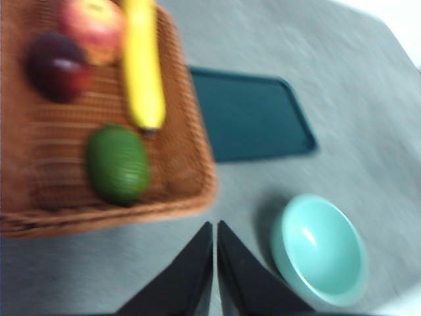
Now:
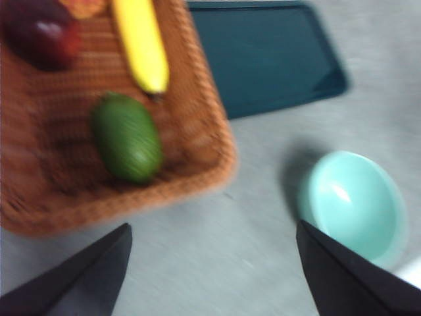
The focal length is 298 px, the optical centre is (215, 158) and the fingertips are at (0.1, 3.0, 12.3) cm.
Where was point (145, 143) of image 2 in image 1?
[135, 166]
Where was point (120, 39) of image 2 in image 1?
[124, 85]
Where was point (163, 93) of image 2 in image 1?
[157, 129]
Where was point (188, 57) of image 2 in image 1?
[182, 103]
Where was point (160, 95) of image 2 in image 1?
[153, 131]
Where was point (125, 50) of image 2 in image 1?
[128, 92]
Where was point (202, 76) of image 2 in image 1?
[193, 118]
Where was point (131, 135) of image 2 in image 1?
[124, 157]
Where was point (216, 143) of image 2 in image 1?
[199, 175]
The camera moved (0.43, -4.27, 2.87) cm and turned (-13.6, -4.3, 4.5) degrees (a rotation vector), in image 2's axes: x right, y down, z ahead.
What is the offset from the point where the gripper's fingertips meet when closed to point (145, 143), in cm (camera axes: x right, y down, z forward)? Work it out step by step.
Same point in image 1: (135, 166)
Lens distortion: small
With the camera's turn undone = (135, 166) rotated by (13.6, 4.3, -4.5) degrees = (155, 100)
Parallax in y = 100 − 143 = -43 px
Pixels from centre = 100 − 158 = -58 px
Depth = (focal length × move down − pixels from centre × move ahead) ÷ parallax = (298 × (-4.27) − (-58) × 2.87) ÷ (-43) = (-1272.46 − (-166.46)) ÷ (-43) = -1106 ÷ (-43) = 25.7 cm
Right of the camera = (x − centre x) × depth ÷ focal length = (145 − 215) × 25.7 ÷ 298 = -6.0 cm
Down from the camera = (y − centre y) × depth ÷ focal length = (143 − 158) × 25.7 ÷ 298 = -1.3 cm
Offset = (right, down, depth) − fingertips = (-6.0, -1.3, 25.7) − (0.1, 3.0, 12.3) = (-6.1, -4.3, 13.4) cm
Between the fingers? no
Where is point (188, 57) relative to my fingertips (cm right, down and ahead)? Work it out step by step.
Same point in image 1: (182, 103)
Lens distortion: small
With the camera's turn undone = (182, 103) rotated by (13.6, 4.3, -4.5) degrees = (196, 28)
Parallax in y = 28 − 57 = -29 px
Pixels from centre = 28 − 158 = -130 px
Depth = (focal length × move down − pixels from centre × move ahead) ÷ parallax = (298 × (-4.27) − (-130) × 2.87) ÷ (-29) = (-1272.46 − (-373.1)) ÷ (-29) = -899.36 ÷ (-29) = 31.0 cm
Right of the camera = (x − centre x) × depth ÷ focal length = (188 − 215) × 31.0 ÷ 298 = -2.8 cm
Down from the camera = (y − centre y) × depth ÷ focal length = (57 − 158) × 31.0 ÷ 298 = -10.5 cm
Offset = (right, down, depth) − fingertips = (-2.8, -10.5, 31.0) − (0.1, 3.0, 12.3) = (-2.9, -13.5, 18.7) cm
Between the fingers? no
